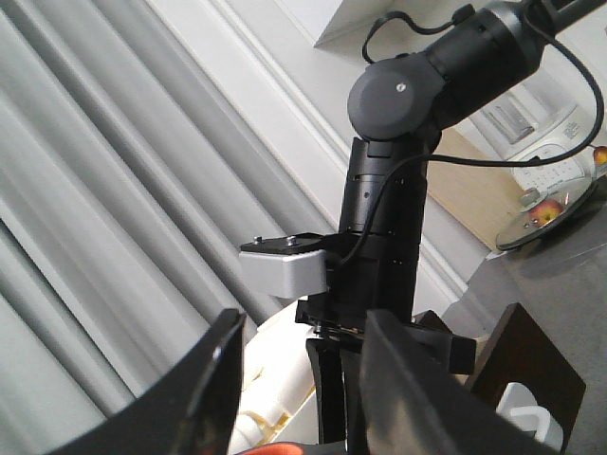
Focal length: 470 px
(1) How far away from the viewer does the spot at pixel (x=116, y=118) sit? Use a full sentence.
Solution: The depth of the spot at pixel (x=116, y=118) is 38.2 in.
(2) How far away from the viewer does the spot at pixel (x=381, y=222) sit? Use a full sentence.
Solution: The depth of the spot at pixel (x=381, y=222) is 11.4 in.
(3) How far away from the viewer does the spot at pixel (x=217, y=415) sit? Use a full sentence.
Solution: The depth of the spot at pixel (x=217, y=415) is 3.8 in.
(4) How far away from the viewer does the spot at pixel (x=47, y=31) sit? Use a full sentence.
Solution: The depth of the spot at pixel (x=47, y=31) is 39.4 in.
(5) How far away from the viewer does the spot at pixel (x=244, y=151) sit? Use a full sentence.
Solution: The depth of the spot at pixel (x=244, y=151) is 44.4 in.
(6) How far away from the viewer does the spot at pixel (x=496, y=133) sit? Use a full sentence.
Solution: The depth of the spot at pixel (x=496, y=133) is 55.8 in.
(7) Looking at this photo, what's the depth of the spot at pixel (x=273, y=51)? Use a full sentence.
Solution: By my estimate, the spot at pixel (x=273, y=51) is 50.6 in from the camera.
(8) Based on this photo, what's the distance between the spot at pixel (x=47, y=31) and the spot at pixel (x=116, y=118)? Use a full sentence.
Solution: Measured point to point, the spot at pixel (x=47, y=31) and the spot at pixel (x=116, y=118) are 9.7 in apart.
